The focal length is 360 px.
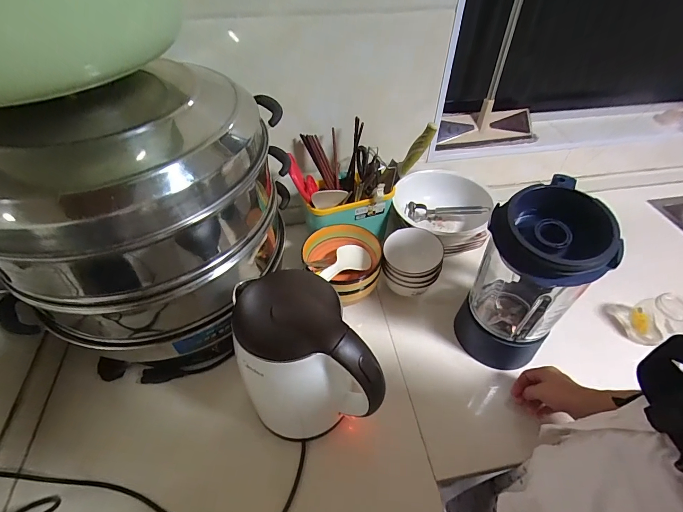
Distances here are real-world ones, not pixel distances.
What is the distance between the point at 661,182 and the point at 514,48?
1.912ft

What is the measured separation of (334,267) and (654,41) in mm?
1037

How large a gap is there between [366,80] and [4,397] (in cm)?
90.8

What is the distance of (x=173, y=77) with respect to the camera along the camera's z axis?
18.98 inches

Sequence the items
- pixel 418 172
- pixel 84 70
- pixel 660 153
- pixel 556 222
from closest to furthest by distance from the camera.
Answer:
1. pixel 84 70
2. pixel 556 222
3. pixel 418 172
4. pixel 660 153

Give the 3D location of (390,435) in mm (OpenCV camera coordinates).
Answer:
(77, 283, 558)

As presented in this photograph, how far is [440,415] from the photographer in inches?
22.87

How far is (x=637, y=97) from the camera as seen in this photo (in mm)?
955

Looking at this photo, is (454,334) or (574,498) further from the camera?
(454,334)

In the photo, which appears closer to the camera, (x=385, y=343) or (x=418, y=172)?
(x=385, y=343)

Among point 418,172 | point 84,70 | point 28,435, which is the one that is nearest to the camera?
point 84,70

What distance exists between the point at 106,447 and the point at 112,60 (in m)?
0.53

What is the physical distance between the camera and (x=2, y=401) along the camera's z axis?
0.53 metres

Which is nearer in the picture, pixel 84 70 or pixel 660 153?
pixel 84 70

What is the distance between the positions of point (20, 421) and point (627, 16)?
1.49 meters

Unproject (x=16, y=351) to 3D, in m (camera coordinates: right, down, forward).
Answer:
(-0.507, 0.149, 0.563)

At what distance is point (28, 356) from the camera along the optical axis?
1.902ft

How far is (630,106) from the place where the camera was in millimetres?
953

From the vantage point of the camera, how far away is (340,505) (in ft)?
1.65

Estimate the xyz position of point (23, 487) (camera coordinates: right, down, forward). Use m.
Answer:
(-0.439, 0.320, 0.496)

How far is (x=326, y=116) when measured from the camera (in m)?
0.95

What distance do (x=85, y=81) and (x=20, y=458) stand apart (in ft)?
1.74

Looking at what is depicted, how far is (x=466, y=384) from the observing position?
2.048ft
